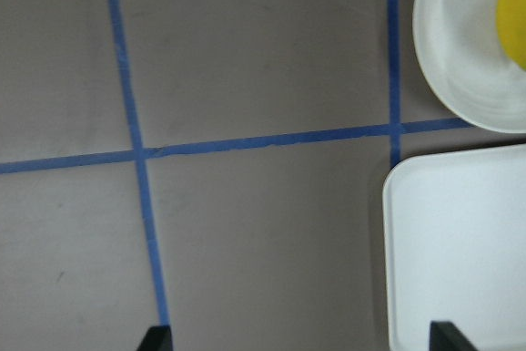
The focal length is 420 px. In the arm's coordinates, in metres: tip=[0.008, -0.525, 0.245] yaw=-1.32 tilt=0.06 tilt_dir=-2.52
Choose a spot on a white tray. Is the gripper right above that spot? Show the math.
White tray: at (470, 216)
Where the gripper would land: (273, 197)
Error right in the picture ≈ 0.192 m
Error up in the picture ≈ -0.024 m
Picture right, in the arm's axes = (cos(yaw), sin(yaw)) = (cos(-1.32), sin(-1.32)) = (0.248, -0.969)
Picture up, in the arm's axes = (-sin(yaw), cos(yaw)) = (0.969, 0.248)
Move = error right * picture right + error up * picture up = 0.192 * (0.248, -0.969) + (-0.024) * (0.969, 0.248) = (0.024, -0.192) m
Goal = tip + move = (0.008, -0.525) + (0.024, -0.192) = (0.032, -0.717) m
Length of the move = sqrt(0.024^2 + (-0.192)^2) = 0.193 m
Lined up (within 0.02 m)? 0.193 >= 0.02, so no
